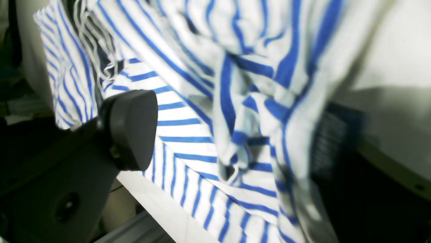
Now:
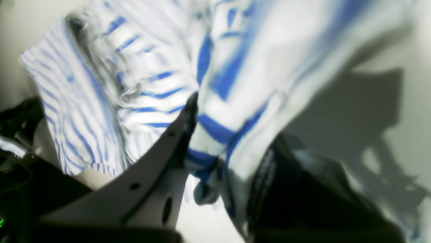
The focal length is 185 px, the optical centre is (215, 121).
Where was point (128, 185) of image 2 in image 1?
on the gripper
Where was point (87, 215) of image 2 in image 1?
on the gripper
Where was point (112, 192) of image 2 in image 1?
on the gripper
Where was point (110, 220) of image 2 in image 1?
on the gripper
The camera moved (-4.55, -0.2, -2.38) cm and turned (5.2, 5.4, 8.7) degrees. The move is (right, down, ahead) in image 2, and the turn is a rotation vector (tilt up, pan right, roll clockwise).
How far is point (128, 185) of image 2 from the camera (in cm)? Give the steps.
Same point in image 1: it moves with the camera, so can't triangulate
Estimated depth ~ 5.8 cm
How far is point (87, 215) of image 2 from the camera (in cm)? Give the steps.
Same point in image 1: it moves with the camera, so can't triangulate
Estimated depth ~ 4.7 cm
